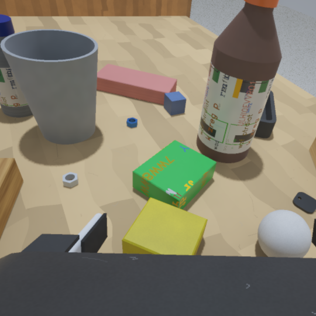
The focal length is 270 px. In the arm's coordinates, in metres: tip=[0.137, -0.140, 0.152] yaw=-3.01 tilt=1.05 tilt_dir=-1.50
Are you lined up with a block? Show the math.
Block: at (164, 231)
Spot straight below the gripper: (186, 306)
Gap right in the image: about -0.022 m
Gap up in the image: about 0.042 m
Image right, in the arm's axes = (cos(yaw), sin(yaw)) = (cos(-3.01), sin(-3.01)) = (-0.991, -0.131)
Image up, in the arm's axes = (-sin(yaw), cos(yaw)) = (0.131, -0.991)
Move = gap right * image right + gap up * image up = -0.022 * (-0.991, -0.131) + 0.042 * (0.131, -0.991) = (0.027, -0.039) m
Target = tip + move = (0.137, -0.140) + (0.027, -0.039) = (0.164, -0.179) m
Length of the move = sqrt(0.027^2 + (-0.039)^2) = 0.047 m
Lined up (within 0.02 m)? 0.047 >= 0.02, so no
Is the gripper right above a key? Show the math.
Key: at (309, 205)
Spot straight below the gripper: (186, 306)
Gap right in the image: about 0.126 m
Gap up in the image: about 0.104 m
Image right, in the arm's axes = (cos(yaw), sin(yaw)) = (cos(-3.01), sin(-3.01)) = (-0.991, -0.131)
Image up, in the arm's axes = (-sin(yaw), cos(yaw)) = (0.131, -0.991)
Move = gap right * image right + gap up * image up = 0.126 * (-0.991, -0.131) + 0.104 * (0.131, -0.991) = (-0.111, -0.120) m
Target = tip + move = (0.137, -0.140) + (-0.111, -0.120) = (0.026, -0.260) m
Length of the move = sqrt((-0.111)^2 + (-0.120)^2) = 0.163 m
Lined up (within 0.02 m)? 0.163 >= 0.02, so no
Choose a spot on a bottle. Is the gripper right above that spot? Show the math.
Bottle: at (239, 82)
Spot straight below the gripper: (186, 306)
Gap right in the image: about 0.032 m
Gap up in the image: about 0.159 m
Image right, in the arm's axes = (cos(yaw), sin(yaw)) = (cos(-3.01), sin(-3.01)) = (-0.991, -0.131)
Image up, in the arm's axes = (-sin(yaw), cos(yaw)) = (0.131, -0.991)
Move = gap right * image right + gap up * image up = 0.032 * (-0.991, -0.131) + 0.159 * (0.131, -0.991) = (-0.011, -0.162) m
Target = tip + move = (0.137, -0.140) + (-0.011, -0.162) = (0.126, -0.302) m
Length of the move = sqrt((-0.011)^2 + (-0.162)^2) = 0.162 m
Lined up (within 0.02 m)? 0.162 >= 0.02, so no
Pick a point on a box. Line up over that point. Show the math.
Box: at (174, 175)
Spot straight below the gripper: (186, 306)
Gap right in the image: about -0.018 m
Gap up in the image: about 0.106 m
Image right, in the arm's axes = (cos(yaw), sin(yaw)) = (cos(-3.01), sin(-3.01)) = (-0.991, -0.131)
Image up, in the arm's axes = (-sin(yaw), cos(yaw)) = (0.131, -0.991)
Move = gap right * image right + gap up * image up = -0.018 * (-0.991, -0.131) + 0.106 * (0.131, -0.991) = (0.032, -0.103) m
Target = tip + move = (0.137, -0.140) + (0.032, -0.103) = (0.169, -0.243) m
Length of the move = sqrt(0.032^2 + (-0.103)^2) = 0.108 m
Lined up to begin with (within 0.02 m)? 0.108 >= 0.02, so no
